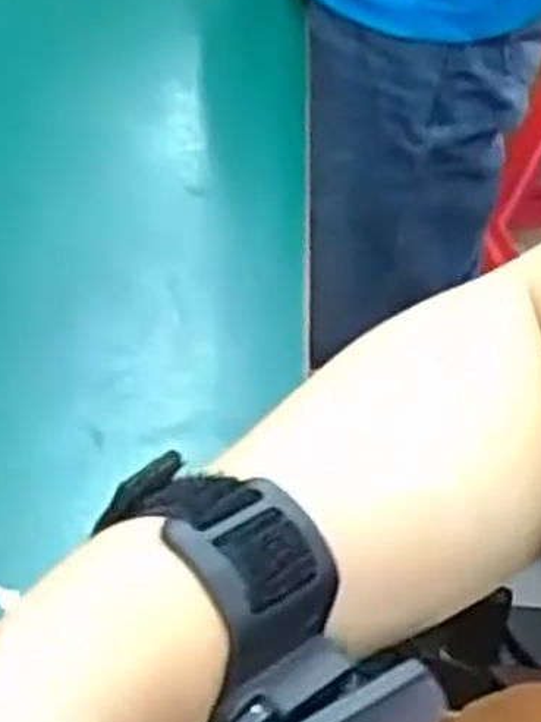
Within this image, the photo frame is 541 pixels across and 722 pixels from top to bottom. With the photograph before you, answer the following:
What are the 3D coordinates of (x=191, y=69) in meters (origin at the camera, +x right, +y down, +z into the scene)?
(-0.064, -0.231, 0.899)

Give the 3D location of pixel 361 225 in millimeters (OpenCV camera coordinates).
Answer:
(83, -123, 1036)

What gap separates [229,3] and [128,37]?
4.74 inches

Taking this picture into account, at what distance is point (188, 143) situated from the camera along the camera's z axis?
0.845m

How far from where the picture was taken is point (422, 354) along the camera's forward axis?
0.314m

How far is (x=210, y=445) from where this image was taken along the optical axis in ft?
2.189

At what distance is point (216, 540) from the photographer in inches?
9.35

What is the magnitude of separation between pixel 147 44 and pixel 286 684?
766 millimetres

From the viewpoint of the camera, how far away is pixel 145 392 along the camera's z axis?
2.211 feet

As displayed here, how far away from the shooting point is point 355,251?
1074mm

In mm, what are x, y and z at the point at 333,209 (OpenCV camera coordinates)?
(57, -138, 1030)

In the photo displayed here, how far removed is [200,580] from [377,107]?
0.789 meters

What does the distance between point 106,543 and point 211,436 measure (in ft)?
1.396

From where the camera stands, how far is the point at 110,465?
632mm

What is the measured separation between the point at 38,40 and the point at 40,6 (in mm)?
62

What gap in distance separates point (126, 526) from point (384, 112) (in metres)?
0.778

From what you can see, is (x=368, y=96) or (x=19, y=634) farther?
(x=368, y=96)

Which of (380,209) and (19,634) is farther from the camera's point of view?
(380,209)

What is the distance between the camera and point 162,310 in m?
0.733

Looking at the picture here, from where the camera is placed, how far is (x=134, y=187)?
2.662 feet

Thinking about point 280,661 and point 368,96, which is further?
point 368,96
